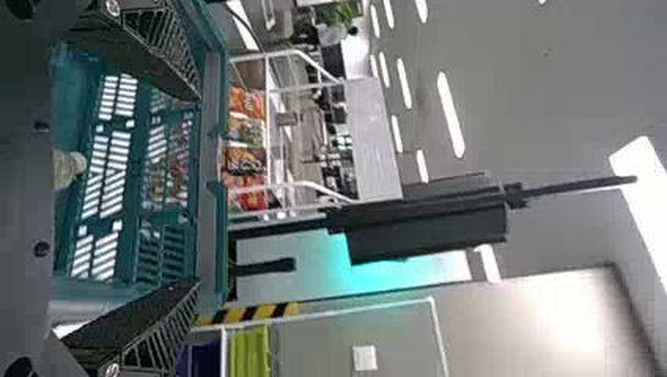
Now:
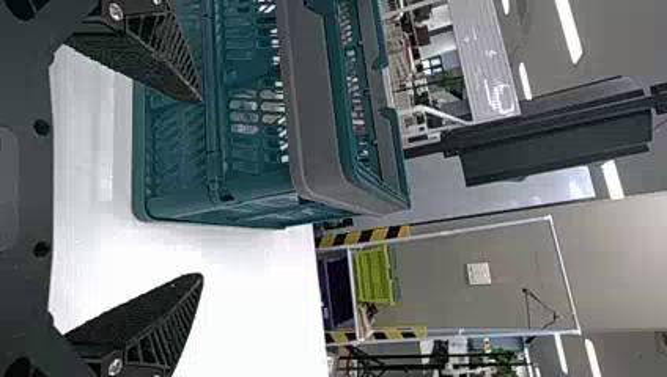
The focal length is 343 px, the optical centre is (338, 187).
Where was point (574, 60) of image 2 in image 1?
[458, 154]
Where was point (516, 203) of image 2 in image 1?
[403, 283]
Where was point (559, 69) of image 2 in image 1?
[447, 160]
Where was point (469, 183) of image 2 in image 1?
[354, 261]
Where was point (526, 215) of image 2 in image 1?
[407, 297]
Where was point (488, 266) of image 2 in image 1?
[374, 349]
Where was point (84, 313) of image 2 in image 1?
out of view
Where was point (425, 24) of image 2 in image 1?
[341, 105]
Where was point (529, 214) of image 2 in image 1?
[414, 295]
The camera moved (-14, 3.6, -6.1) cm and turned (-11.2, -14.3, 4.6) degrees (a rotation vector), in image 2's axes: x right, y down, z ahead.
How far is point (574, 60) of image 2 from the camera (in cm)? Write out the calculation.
In image 1: (458, 154)
Lens distortion: small
With the camera's turn undone = (458, 154) rotated by (11.2, 14.3, -4.6) degrees = (568, 59)
Parallax in x = 568 - 574 = -6 px, too small to triangulate
Depth by eye ≈ 389.6 cm
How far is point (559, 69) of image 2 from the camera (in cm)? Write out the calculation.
In image 1: (447, 160)
Lens distortion: small
With the camera's turn undone = (447, 160) rotated by (11.2, 14.3, -4.6) degrees = (553, 68)
Parallax in x = 553 - 559 = -6 px, too small to triangulate
Depth by eye ≈ 444.4 cm
